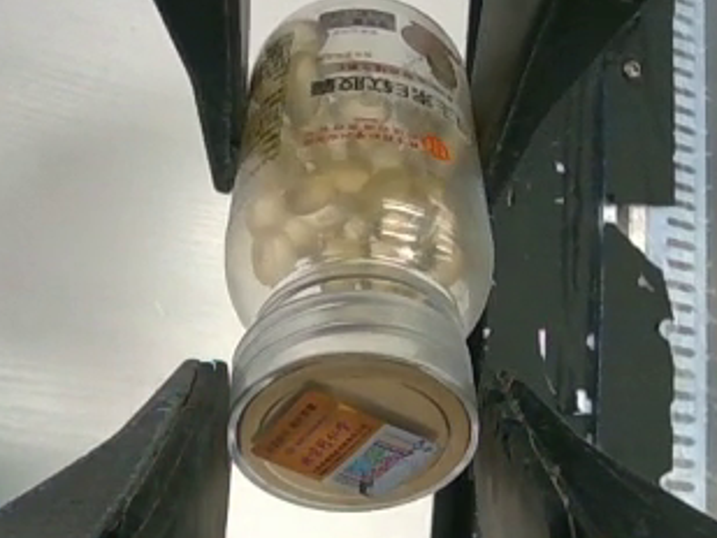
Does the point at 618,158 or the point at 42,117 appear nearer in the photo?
the point at 42,117

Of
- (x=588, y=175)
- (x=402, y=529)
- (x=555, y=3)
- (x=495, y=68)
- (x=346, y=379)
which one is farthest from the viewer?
(x=588, y=175)

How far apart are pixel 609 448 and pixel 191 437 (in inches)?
13.21

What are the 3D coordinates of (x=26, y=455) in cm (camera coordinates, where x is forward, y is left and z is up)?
(32.7, 11.9, -6.7)

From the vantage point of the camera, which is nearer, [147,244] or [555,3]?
[555,3]

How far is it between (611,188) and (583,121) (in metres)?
0.037

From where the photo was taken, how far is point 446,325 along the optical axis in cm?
14.4

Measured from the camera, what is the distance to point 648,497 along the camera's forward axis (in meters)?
0.090

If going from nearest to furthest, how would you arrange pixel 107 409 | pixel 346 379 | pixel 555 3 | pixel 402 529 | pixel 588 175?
pixel 402 529, pixel 346 379, pixel 555 3, pixel 107 409, pixel 588 175

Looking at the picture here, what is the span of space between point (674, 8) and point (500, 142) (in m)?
0.359

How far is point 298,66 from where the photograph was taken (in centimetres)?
18.0

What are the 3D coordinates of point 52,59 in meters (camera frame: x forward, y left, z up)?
(0.362, 0.121, 0.083)

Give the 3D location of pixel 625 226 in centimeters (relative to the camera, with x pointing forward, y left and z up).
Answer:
(45.0, -13.2, 2.1)

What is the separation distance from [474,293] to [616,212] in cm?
30.3

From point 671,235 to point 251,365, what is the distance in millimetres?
369

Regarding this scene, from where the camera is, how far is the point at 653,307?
1.463ft

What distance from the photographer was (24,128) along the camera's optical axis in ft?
1.155

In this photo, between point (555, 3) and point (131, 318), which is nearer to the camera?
point (555, 3)

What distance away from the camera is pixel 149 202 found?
1.195 ft

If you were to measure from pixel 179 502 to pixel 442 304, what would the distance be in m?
0.061

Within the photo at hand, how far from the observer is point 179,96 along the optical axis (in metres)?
0.379

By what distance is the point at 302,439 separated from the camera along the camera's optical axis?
0.108 meters

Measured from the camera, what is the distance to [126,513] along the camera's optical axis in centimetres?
8.4
